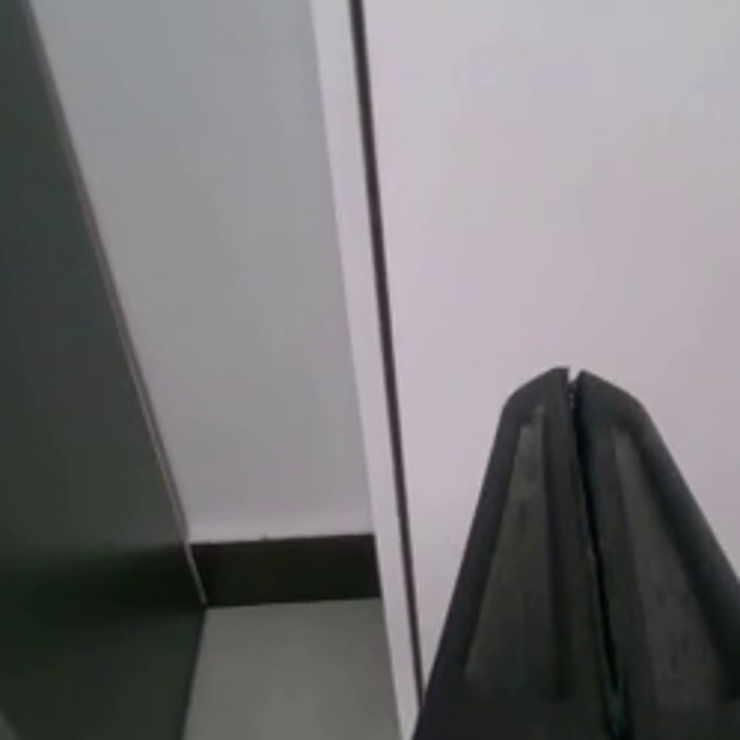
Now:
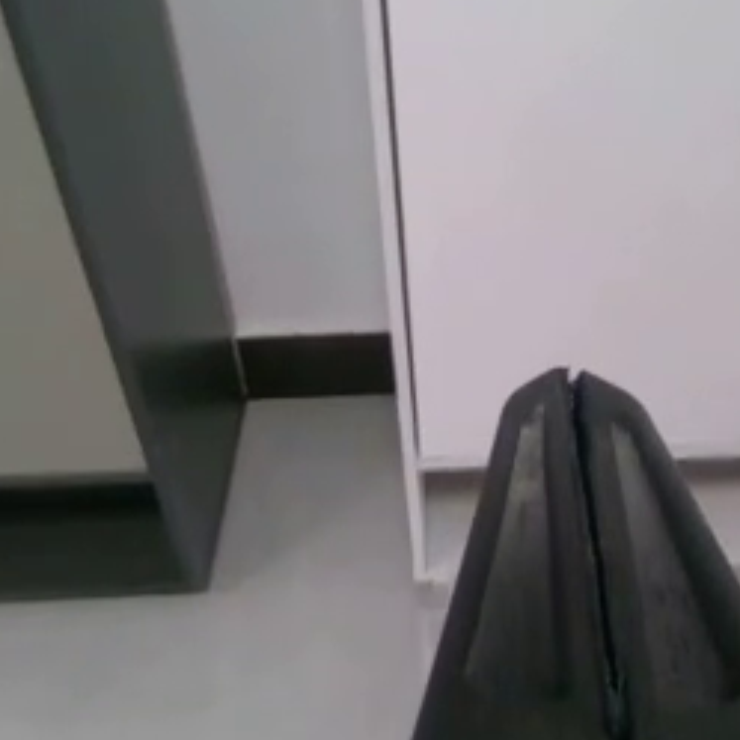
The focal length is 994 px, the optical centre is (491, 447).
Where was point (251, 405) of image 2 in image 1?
[211, 614]
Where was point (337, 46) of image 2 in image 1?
[312, 205]
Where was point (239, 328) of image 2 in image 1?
[192, 531]
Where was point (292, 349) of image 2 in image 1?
[262, 551]
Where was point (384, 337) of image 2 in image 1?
[371, 534]
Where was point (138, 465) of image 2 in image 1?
out of view
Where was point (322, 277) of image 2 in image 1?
[298, 471]
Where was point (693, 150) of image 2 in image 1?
out of view
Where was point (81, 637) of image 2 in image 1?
out of view
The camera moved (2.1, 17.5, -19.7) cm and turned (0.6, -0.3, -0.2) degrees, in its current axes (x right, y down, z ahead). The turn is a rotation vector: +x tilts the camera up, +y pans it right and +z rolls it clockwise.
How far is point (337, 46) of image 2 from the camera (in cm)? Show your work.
In image 1: (312, 205)
Lens distortion: small
Without the rotation = (312, 205) rotated by (-0.6, 0.3, 0.2) degrees = (319, 216)
Shift in y = 216 − 46 = 170 px
Pixels from centre = 216 − 447 = -231 px
Depth = (focal length × move down − pixels from centre × move ahead) / shift = (994 × 17.5 − (-231) × (-19.7)) / 170 = (17395 − 4550.7) / 170 = 12844.3 / 170 = 75.6 cm
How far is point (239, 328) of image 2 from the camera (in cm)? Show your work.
In image 1: (192, 531)
Lens distortion: small
Without the rotation = (192, 531) rotated by (-0.6, 0.3, 0.2) degrees = (197, 540)
Shift in y = 540 − 328 = 212 px
Pixels from centre = 540 − 447 = 93 px
Depth = (focal length × move down − pixels from centre × move ahead) / shift = (994 × 17.5 − 93 × (-19.7)) / 212 = (17395 − (-1832.1)) / 212 = 19227.1 / 212 = 90.7 cm
